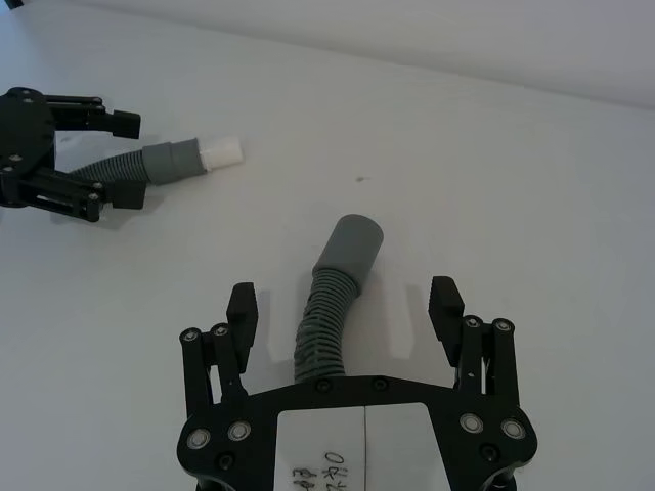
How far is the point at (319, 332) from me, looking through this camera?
Roughly 17.1 centimeters.
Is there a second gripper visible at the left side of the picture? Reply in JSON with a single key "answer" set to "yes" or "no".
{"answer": "yes"}
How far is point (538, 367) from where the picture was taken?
19.7 centimeters.
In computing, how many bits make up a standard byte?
Eight bits
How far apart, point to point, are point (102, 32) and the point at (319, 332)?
44.2 centimeters
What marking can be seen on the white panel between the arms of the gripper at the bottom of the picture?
There is dark handwriting on the white panel.
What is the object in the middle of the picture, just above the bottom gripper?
It is a grey flexible hose with a smooth cylindrical end.
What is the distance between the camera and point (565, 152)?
It's about 28.1 centimeters away.
